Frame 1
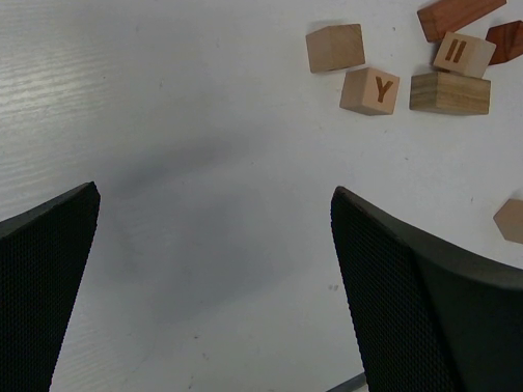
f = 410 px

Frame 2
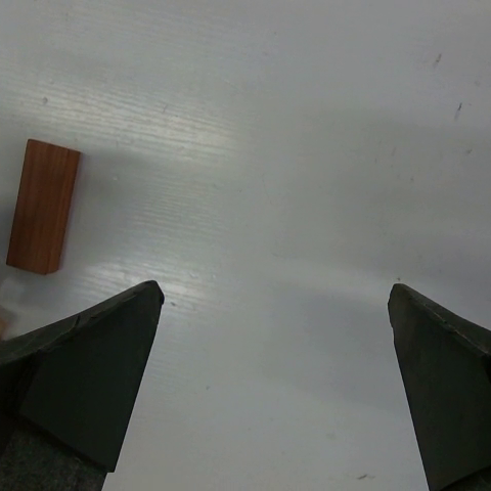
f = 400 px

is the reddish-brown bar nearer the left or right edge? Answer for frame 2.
left
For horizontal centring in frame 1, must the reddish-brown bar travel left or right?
left
